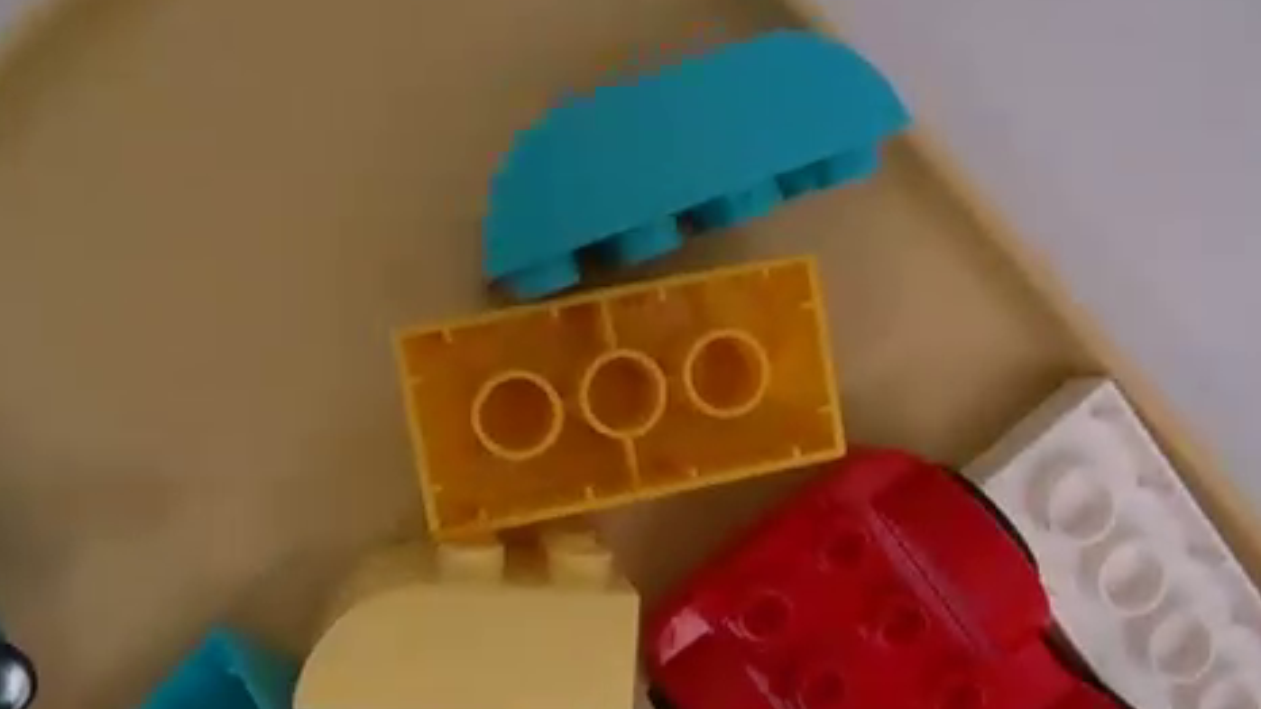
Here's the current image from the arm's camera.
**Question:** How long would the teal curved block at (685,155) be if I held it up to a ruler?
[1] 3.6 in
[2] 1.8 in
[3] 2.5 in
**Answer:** 3

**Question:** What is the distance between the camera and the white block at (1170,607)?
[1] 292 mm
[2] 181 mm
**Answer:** 2

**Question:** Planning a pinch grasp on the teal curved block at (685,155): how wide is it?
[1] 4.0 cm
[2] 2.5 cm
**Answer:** 2

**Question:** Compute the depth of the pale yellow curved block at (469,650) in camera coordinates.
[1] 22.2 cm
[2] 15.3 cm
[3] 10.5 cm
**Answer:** 2

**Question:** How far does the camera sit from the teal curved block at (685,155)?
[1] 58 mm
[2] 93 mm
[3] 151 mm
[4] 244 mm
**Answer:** 3

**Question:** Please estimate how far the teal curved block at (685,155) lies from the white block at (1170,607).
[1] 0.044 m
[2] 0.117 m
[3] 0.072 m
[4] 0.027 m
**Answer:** 2

